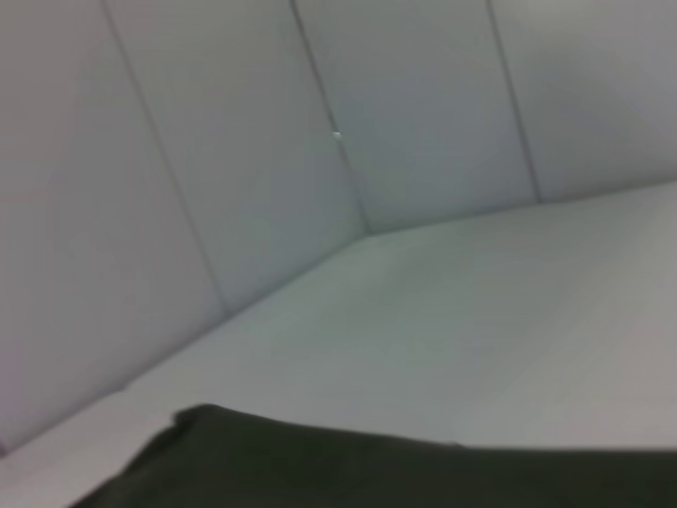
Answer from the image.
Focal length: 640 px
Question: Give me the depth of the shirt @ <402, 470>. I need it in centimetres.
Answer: approx. 45.1 centimetres

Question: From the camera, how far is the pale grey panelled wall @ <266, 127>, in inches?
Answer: approx. 45.7 inches

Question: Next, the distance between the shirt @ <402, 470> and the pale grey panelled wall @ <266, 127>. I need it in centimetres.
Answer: approx. 82.8 centimetres

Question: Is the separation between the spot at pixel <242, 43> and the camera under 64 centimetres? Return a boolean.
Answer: false

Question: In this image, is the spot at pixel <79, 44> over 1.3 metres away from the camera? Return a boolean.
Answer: false

